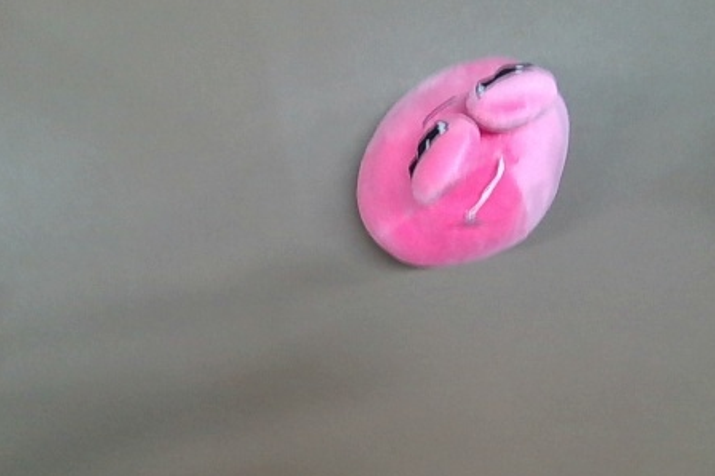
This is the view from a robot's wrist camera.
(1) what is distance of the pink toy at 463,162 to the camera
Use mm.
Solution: 428 mm.
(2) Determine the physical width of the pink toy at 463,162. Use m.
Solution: 0.163 m.
